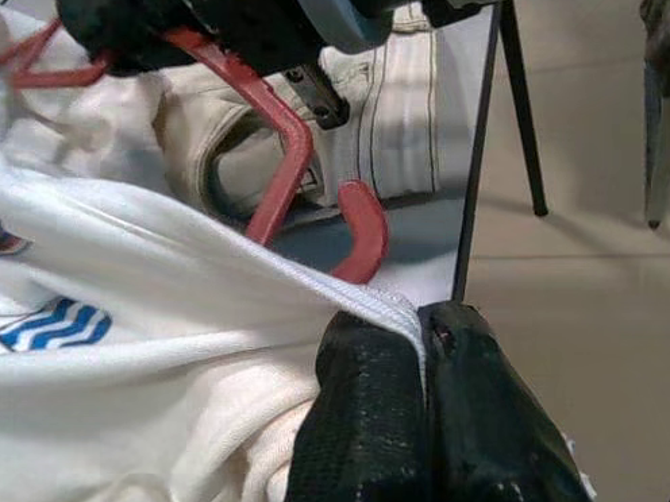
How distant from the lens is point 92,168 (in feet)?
0.93

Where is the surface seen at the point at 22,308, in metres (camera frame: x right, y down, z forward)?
(-0.110, 0.020, 0.197)

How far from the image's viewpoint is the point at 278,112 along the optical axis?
0.18m

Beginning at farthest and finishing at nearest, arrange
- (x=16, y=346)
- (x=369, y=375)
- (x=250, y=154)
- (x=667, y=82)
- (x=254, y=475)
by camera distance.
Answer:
(x=667, y=82) → (x=250, y=154) → (x=16, y=346) → (x=254, y=475) → (x=369, y=375)

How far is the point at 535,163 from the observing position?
0.89 meters

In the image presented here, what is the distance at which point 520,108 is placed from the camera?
0.81 meters

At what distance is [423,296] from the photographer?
23.0 cm

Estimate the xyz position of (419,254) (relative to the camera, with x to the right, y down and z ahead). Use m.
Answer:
(0.038, 0.002, 0.244)

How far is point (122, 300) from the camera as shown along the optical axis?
0.517 feet

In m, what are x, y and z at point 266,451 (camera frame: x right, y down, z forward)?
(-0.013, 0.039, 0.104)

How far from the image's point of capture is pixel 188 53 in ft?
0.66

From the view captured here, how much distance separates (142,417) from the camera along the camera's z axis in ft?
0.47

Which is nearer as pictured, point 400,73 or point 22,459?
point 22,459

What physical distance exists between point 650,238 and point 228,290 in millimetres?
1016

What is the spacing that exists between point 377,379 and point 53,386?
0.375 feet

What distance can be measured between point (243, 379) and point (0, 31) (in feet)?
0.85

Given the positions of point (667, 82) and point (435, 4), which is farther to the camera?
point (667, 82)

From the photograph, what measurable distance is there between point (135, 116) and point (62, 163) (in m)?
0.04

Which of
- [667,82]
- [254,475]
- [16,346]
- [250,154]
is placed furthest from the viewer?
[667,82]

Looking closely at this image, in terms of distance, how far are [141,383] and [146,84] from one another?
0.659ft

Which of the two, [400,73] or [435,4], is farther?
[400,73]

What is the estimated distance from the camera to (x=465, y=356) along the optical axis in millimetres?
71

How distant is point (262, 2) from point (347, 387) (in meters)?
0.14
